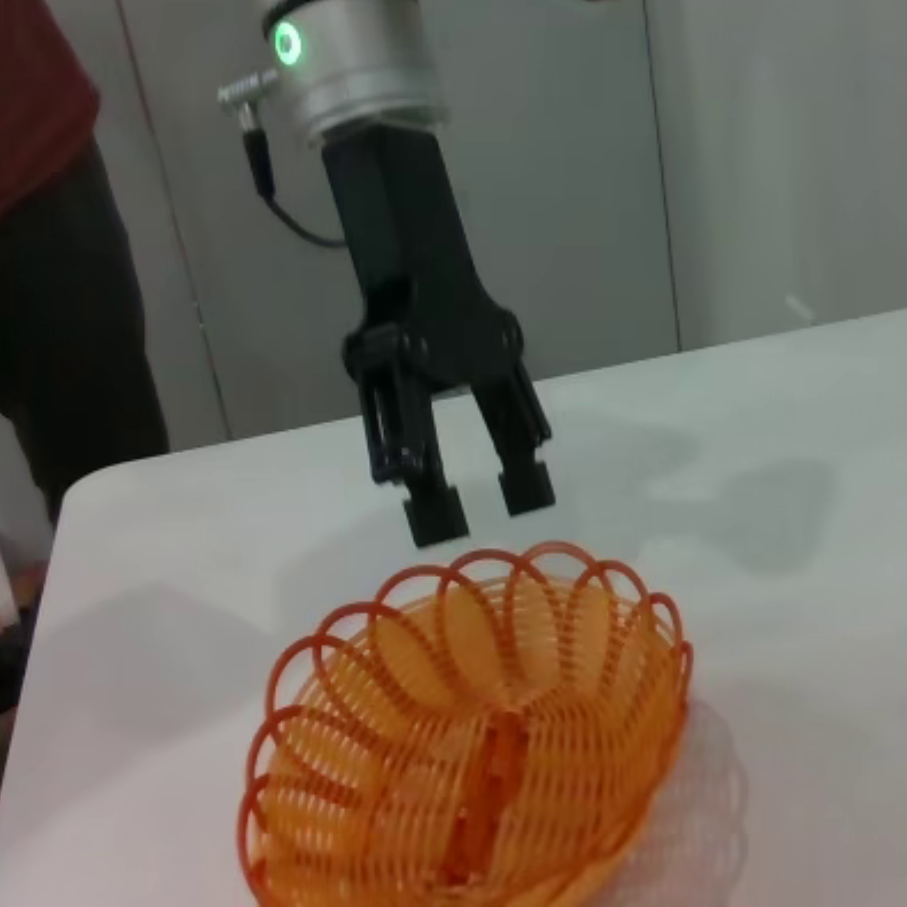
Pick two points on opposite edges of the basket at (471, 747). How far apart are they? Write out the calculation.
Actual size ≈ 13.6 cm
Opposite edges: (262, 725), (683, 725)
Size in pixels = 683 - 262 = 421 px
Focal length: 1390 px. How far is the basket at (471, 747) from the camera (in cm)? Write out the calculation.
Distance from the camera = focal length · actual size / size in pixels = 1390 · 13.6 / 421 = 44.9 cm
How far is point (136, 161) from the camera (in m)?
1.945
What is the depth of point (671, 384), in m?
0.784
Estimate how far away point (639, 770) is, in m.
0.440
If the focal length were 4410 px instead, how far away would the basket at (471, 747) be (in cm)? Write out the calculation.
Distance from the camera = focal length · actual size / size in pixels = 4410 · 13.6 / 421 = 142.5 cm
